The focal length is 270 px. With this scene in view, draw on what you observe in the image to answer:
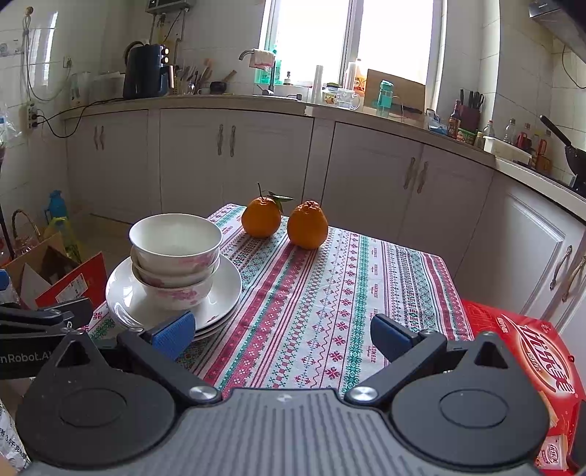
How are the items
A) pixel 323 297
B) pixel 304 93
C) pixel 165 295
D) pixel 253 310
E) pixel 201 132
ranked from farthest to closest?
pixel 304 93, pixel 201 132, pixel 323 297, pixel 253 310, pixel 165 295

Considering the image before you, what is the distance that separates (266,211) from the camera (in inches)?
20.73

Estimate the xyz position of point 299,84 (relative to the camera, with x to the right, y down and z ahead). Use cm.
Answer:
(9.5, -99.1, 140.8)

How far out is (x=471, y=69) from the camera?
3.473 ft

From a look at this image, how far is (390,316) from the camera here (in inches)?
15.65

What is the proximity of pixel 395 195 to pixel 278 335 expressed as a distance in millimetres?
966

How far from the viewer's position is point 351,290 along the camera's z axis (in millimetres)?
444

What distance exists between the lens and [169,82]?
1.12 m

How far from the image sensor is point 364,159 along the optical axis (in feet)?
3.46

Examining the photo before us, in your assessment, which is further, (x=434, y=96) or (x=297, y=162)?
(x=434, y=96)

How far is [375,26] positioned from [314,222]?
5.133 ft

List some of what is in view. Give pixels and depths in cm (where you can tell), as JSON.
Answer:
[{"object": "tablecloth", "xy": [311, 293], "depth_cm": 42.7}, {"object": "red box", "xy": [531, 352]}, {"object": "bowls", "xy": [176, 256]}]

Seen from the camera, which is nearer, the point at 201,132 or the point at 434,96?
the point at 201,132

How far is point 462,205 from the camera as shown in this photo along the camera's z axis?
3.373 feet

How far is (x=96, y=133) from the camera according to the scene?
4.006 feet

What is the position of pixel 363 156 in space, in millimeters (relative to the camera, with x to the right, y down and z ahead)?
(332, -390, 1050)

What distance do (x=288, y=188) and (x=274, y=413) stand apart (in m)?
1.18

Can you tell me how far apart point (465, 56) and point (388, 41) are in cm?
49.2
